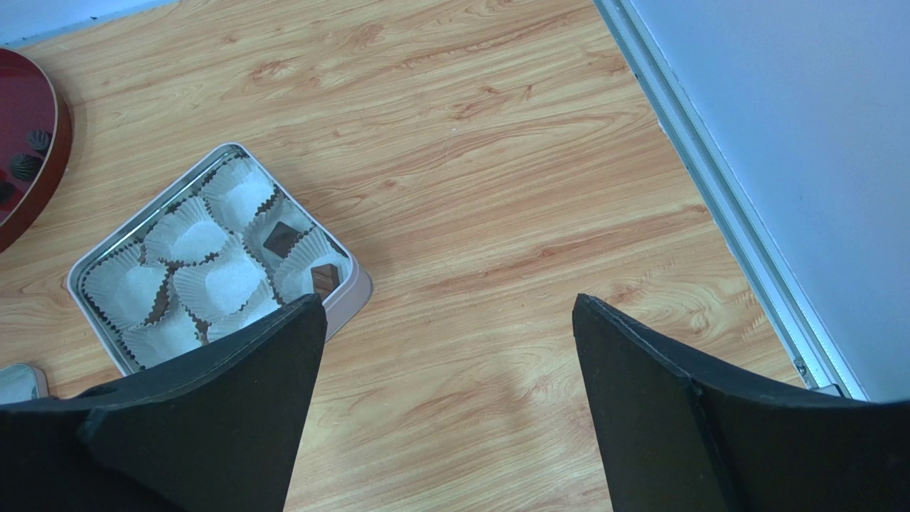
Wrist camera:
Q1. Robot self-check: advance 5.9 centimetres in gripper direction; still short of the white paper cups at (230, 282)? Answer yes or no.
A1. Yes.

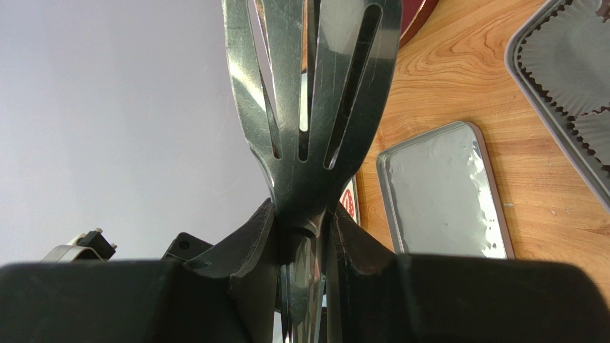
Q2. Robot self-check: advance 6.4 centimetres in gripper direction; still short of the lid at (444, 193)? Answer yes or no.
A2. Yes.

